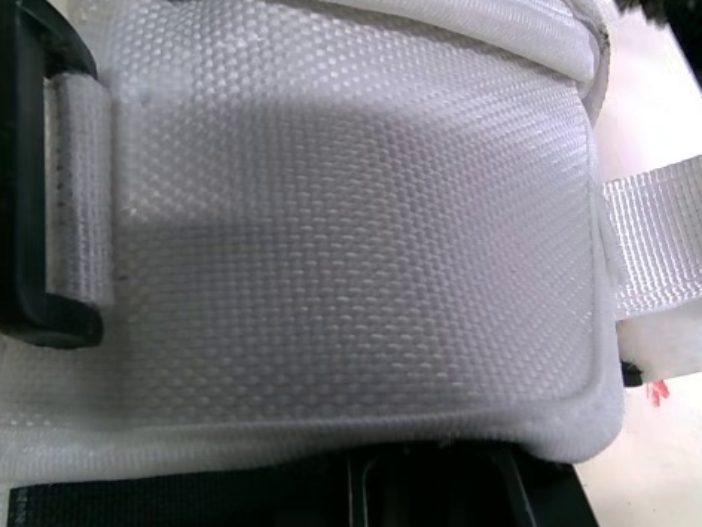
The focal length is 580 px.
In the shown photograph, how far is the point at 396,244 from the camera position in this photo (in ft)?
0.222

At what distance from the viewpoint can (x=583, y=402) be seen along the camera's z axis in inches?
2.80

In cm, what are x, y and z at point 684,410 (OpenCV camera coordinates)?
(12.7, 5.6, 22.4)

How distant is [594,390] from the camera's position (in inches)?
2.88

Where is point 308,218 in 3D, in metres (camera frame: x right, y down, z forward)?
(-0.005, -0.005, 0.068)

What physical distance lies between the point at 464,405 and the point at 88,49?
0.197 ft

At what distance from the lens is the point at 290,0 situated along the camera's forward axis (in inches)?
2.90

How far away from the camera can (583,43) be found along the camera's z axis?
0.310 ft

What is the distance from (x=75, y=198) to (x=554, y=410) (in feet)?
0.198

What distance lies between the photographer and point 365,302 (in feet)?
0.215

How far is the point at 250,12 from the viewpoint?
0.238ft

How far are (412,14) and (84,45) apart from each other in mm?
42

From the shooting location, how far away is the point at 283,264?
0.067m

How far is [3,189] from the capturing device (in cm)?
5.8

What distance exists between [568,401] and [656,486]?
0.171 m

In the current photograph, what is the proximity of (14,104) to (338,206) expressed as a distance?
36mm

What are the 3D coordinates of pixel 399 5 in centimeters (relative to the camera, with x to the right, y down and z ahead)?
(0.6, -3.4, 7.6)
